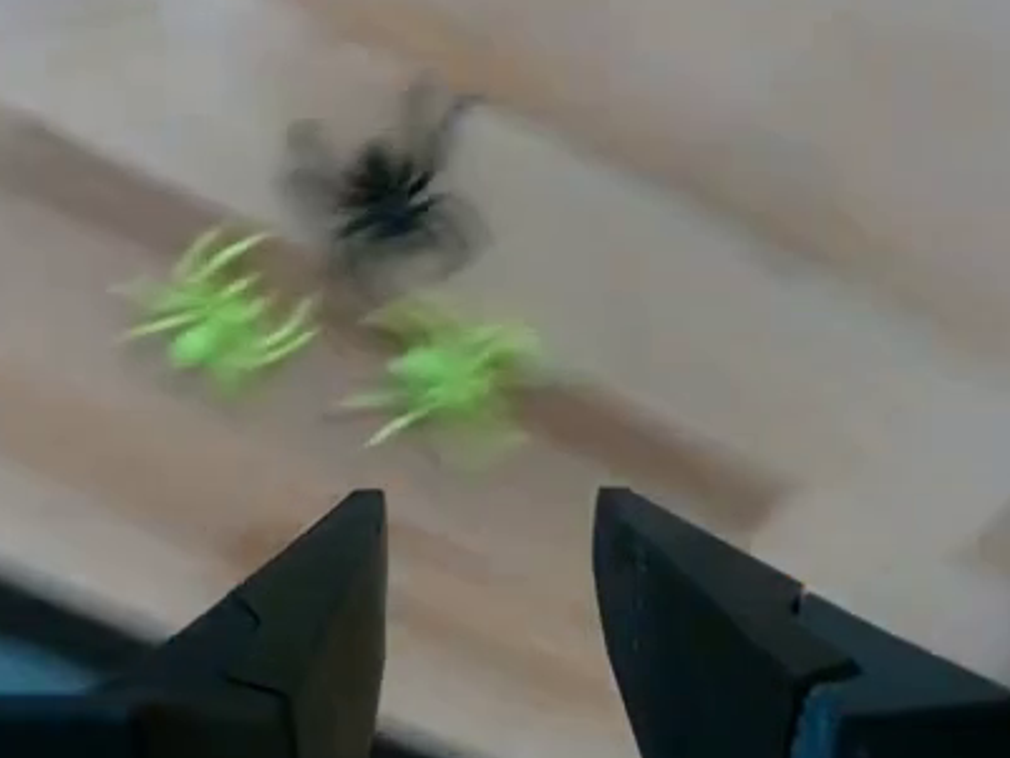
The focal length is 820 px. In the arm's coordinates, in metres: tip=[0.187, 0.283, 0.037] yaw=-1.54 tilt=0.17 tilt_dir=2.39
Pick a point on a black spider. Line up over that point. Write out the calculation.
Black spider: at (389, 195)
Spot straight below the gripper: (514, 370)
Error right in the picture ≈ -0.022 m
Error up in the picture ≈ 0.032 m
Picture right, in the arm's axes = (cos(yaw), sin(yaw)) = (cos(-1.54), sin(-1.54)) = (0.031, -1.000)
Picture up, in the arm's axes = (-sin(yaw), cos(yaw)) = (1.000, 0.031)
Move = error right * picture right + error up * picture up = -0.022 * (0.031, -1.000) + 0.032 * (1.000, 0.031) = (0.031, 0.023) m
New position = tip + move = (0.187, 0.283) + (0.031, 0.023) = (0.218, 0.306) m
Distance to move = sqrt(0.031^2 + 0.023^2) = 0.039 m
Already lined up (within 0.02 m)? 0.039 >= 0.02, so no
